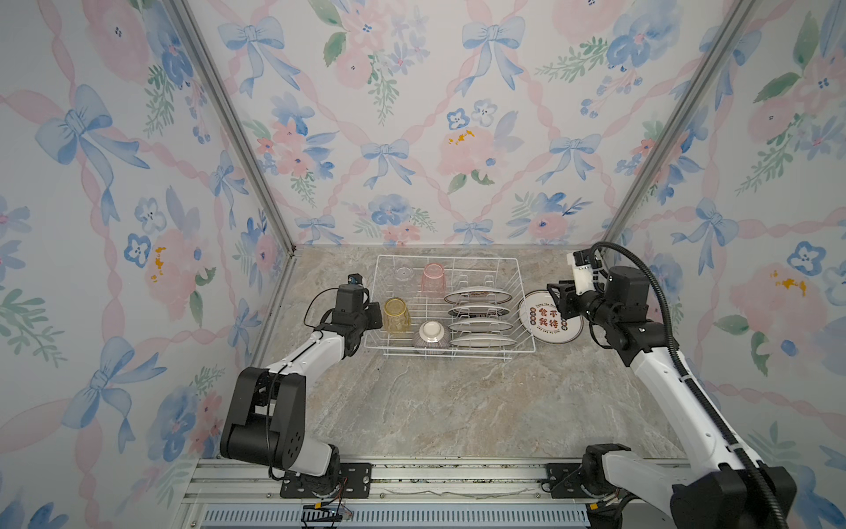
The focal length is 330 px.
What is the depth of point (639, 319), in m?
0.592
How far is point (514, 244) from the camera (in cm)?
126.3
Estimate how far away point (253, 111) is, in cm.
88.6
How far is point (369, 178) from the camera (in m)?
1.048
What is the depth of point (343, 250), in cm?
122.5
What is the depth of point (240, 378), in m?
0.462
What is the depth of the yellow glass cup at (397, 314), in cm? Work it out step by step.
True span: about 10.5 cm
Edge pixels: (397, 295), (397, 332)
Apparent span = 332 - 295 = 37 px
Distance from the camera = focal length * true span / apparent span = 330 * 10.5 / 37 = 93.6 cm
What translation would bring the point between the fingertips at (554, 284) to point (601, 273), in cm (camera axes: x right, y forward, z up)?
3.9, -14.0, 2.5
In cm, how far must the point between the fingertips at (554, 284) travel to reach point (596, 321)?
16.4
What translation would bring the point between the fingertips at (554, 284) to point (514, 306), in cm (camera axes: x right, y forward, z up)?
-4.6, 19.0, -6.7
